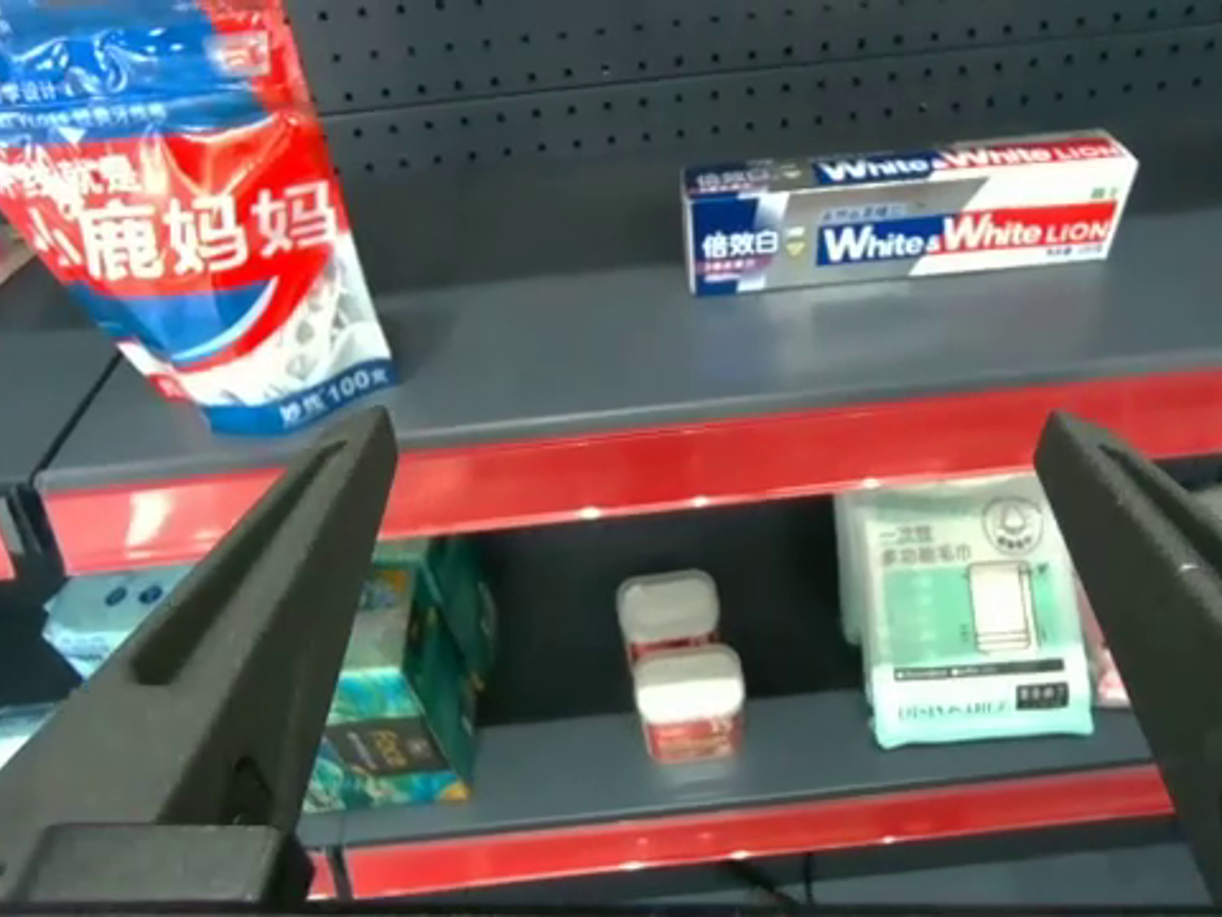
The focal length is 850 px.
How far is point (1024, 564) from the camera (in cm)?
69.4
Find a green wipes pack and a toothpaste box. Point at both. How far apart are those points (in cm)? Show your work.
Green wipes pack: pixel (973, 635), depth ≈ 68.2 cm
Toothpaste box: pixel (983, 205), depth ≈ 42.3 cm
Gap across the image ≈ 28.2 cm
Depth gap = 68.2 - 42.3 = 25.9 cm
Total distance = √(gap across the image² + depth gap²) = √(28.2² + 25.9²) = 38.3 cm
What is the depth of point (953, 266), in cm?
44.5
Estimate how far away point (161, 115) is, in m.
0.32
